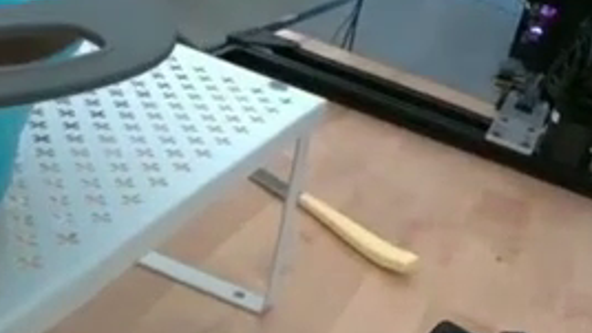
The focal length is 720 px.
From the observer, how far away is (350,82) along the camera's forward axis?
78.2 centimetres

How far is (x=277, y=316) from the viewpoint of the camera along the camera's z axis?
432 mm

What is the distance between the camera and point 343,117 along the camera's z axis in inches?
28.86

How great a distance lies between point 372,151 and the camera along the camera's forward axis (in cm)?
67.4

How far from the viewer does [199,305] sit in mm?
428

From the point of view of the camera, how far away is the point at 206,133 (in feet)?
1.025

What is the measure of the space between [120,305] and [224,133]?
151 mm

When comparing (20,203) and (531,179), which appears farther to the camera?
(531,179)

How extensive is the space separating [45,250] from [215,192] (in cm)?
8.0

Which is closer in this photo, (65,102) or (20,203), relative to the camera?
(20,203)

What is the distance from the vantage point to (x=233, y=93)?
36.0 centimetres

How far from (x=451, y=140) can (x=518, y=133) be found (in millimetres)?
71

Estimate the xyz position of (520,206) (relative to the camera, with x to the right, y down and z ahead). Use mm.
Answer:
(206, 36, 635)

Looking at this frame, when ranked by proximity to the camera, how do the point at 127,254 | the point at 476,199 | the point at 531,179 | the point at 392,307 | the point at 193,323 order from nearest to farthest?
1. the point at 127,254
2. the point at 193,323
3. the point at 392,307
4. the point at 476,199
5. the point at 531,179

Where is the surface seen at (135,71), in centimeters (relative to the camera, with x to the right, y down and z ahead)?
(-2.9, -1.8, 14.5)

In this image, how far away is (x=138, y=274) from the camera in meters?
0.444

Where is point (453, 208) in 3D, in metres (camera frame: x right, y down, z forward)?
(0.136, 0.036, 0.605)

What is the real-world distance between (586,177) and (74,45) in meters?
0.628

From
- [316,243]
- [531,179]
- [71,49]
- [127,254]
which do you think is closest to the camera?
[71,49]

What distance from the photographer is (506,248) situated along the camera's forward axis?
558 millimetres

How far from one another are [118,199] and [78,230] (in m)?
0.023

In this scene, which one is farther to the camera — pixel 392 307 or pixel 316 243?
pixel 316 243

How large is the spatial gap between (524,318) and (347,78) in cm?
40.3
